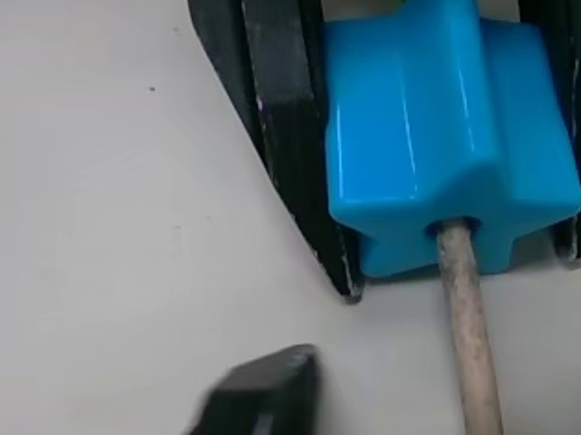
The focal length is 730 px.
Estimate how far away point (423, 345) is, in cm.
10.5
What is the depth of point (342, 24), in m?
0.10
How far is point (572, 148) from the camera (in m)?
0.10
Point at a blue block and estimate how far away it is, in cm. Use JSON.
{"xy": [447, 128], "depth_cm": 8.6}
